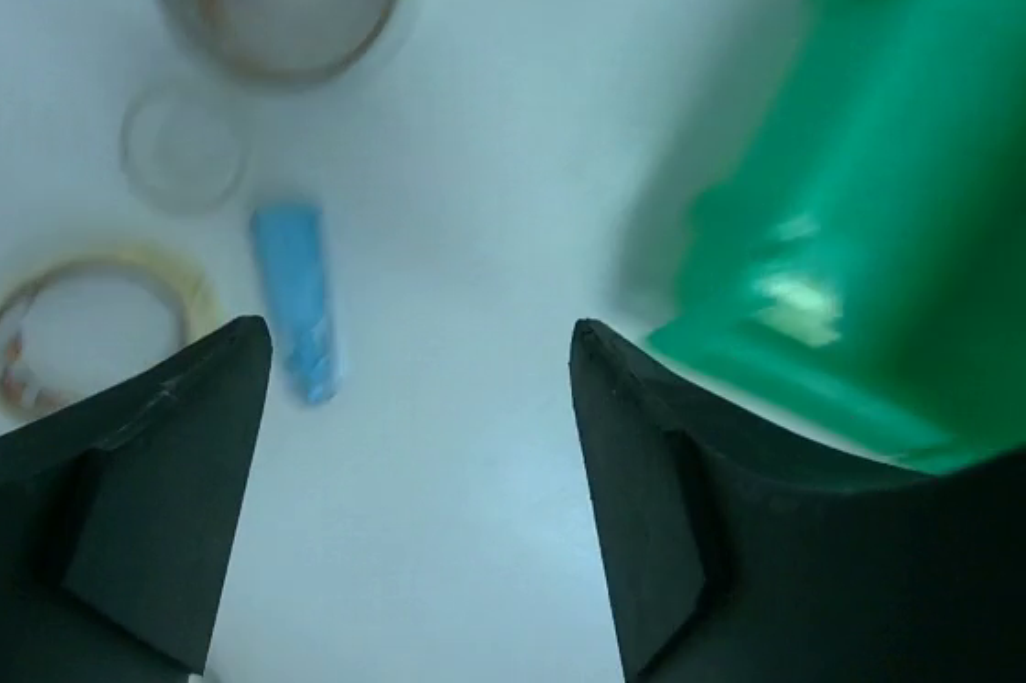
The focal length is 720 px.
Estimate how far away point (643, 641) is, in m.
0.099
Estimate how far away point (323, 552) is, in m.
0.314
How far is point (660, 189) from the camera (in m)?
0.269
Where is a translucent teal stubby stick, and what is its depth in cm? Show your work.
Position in the image: (286, 226)
Endpoints: (283, 201), (306, 398)
Apparent size = sqrt((306 - 283)^2 + (398 - 201)^2) = 198 px
Actual size ≈ 8.0 cm
Distance = focal length * actual size / apparent size = 720 * 8.0 / 198 = 29.1 cm
